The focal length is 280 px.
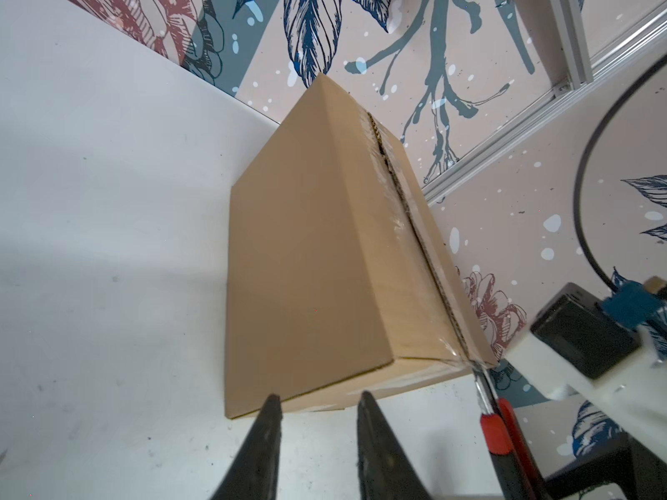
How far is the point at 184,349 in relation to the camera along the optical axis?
8.60 inches

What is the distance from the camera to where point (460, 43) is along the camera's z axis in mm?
515

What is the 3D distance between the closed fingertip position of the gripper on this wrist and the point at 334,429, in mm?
220

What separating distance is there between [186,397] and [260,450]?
0.173 m

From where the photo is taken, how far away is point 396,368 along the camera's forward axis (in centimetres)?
13.8

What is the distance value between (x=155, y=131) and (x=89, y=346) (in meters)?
0.222

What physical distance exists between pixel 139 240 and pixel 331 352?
7.57 inches

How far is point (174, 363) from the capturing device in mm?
209

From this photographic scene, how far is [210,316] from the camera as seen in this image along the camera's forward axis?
0.247 meters

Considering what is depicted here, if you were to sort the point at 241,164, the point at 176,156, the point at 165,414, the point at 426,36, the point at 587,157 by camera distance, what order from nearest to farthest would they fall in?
1. the point at 165,414
2. the point at 176,156
3. the point at 241,164
4. the point at 426,36
5. the point at 587,157

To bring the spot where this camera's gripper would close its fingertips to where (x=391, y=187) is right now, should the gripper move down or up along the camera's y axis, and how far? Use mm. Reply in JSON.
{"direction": "up", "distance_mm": 95}

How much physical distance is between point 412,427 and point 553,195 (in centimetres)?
55.0

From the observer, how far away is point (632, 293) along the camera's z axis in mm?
133

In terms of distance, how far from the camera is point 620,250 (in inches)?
21.09

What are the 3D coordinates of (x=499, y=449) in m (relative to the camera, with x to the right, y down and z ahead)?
(0.094, 0.106, 0.167)

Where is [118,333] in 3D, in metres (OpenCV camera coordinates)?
(-0.154, 0.055, 0.193)

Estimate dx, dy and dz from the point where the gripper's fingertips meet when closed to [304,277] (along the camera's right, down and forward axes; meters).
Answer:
(-0.014, -0.032, 0.094)

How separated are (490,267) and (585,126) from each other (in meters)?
0.325

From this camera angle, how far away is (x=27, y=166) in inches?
7.81

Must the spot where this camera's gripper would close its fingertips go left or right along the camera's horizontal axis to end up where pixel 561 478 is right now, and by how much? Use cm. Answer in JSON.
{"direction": "right", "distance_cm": 13.8}

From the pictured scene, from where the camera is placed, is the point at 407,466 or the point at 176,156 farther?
the point at 176,156

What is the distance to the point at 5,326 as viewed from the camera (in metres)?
0.156

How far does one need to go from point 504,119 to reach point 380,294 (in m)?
0.723

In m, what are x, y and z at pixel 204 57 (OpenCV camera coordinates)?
(-0.201, -0.278, 0.417)

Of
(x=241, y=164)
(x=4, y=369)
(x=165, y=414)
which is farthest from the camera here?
(x=241, y=164)

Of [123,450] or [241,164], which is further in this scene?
[241,164]
